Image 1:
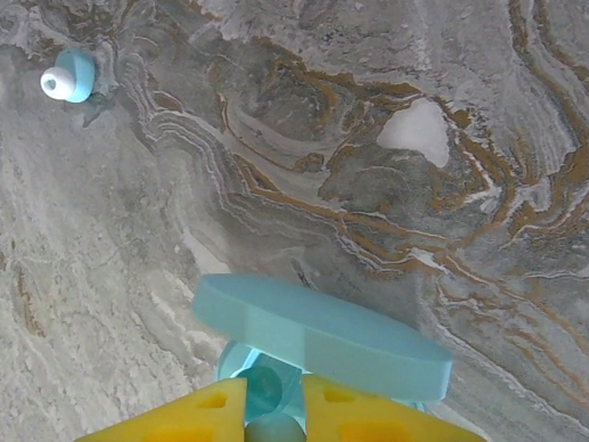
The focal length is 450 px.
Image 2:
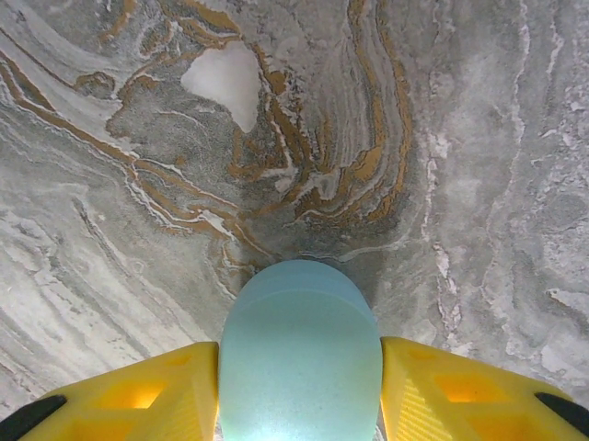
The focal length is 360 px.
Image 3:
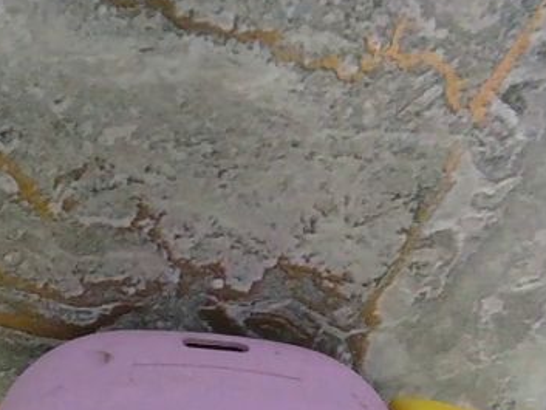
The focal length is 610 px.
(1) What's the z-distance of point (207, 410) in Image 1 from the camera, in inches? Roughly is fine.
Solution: About 3 inches.
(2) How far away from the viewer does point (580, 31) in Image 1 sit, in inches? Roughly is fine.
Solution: About 5 inches.
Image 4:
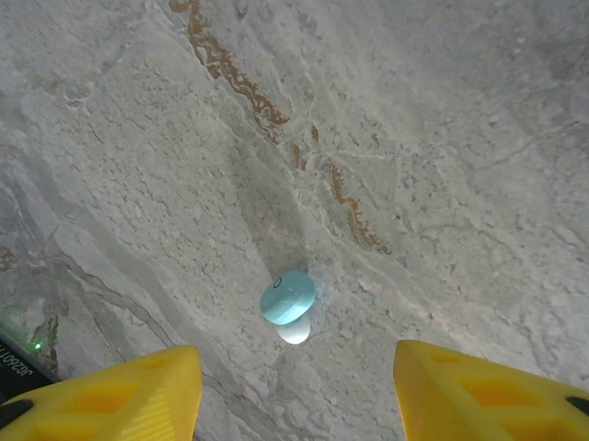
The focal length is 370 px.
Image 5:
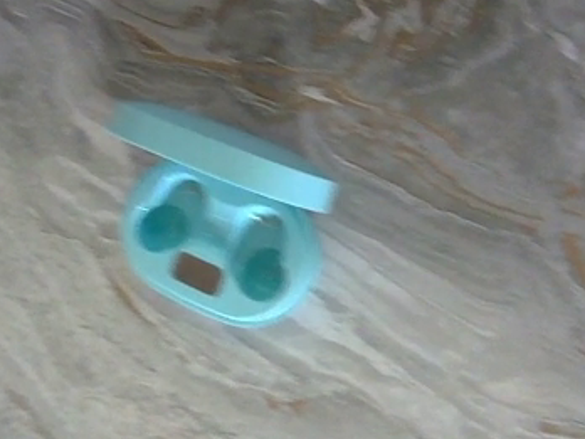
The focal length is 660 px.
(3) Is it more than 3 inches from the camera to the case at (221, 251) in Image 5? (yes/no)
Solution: Yes.
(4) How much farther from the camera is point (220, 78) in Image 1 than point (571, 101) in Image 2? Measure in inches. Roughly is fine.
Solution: 3 inches.
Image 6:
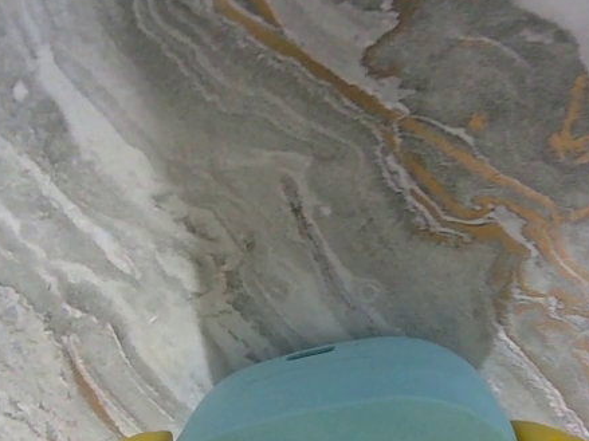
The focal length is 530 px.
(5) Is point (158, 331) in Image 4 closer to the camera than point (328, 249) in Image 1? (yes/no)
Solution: No.
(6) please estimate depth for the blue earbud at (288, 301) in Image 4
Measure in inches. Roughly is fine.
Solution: About 5 inches.
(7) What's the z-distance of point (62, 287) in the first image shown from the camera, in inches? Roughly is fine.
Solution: About 7 inches.
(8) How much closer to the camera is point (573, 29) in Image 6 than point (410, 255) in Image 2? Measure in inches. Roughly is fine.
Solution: 1 inch.
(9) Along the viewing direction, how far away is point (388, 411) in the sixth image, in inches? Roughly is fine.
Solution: About 3 inches.
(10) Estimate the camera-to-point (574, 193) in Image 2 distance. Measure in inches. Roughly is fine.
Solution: About 4 inches.
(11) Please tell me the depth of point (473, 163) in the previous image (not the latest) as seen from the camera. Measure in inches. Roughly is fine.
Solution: About 7 inches.
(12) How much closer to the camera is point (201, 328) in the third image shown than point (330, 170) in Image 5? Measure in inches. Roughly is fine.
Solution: 4 inches.
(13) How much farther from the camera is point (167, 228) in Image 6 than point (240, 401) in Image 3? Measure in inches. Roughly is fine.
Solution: 1 inch.
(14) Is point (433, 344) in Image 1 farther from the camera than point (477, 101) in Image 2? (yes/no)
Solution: Yes.
